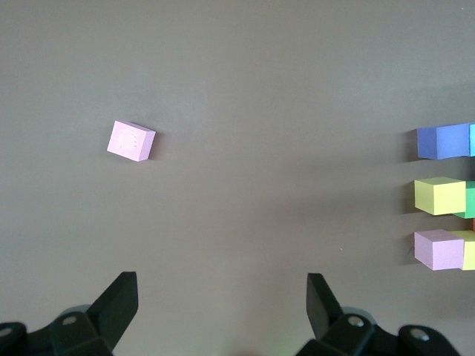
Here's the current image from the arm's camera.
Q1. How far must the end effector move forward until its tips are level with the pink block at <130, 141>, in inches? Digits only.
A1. 15.1

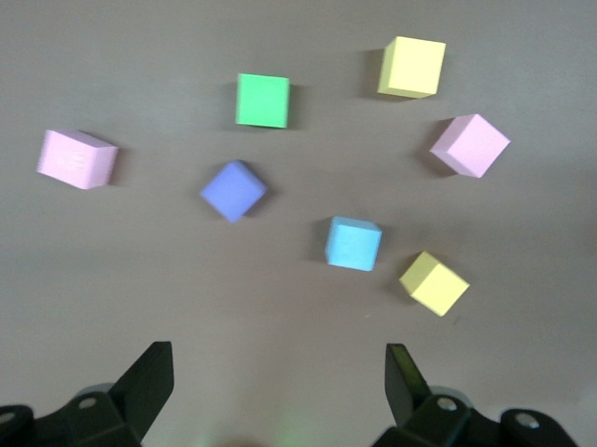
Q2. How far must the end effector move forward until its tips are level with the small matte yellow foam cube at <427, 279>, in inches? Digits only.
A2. 13.8

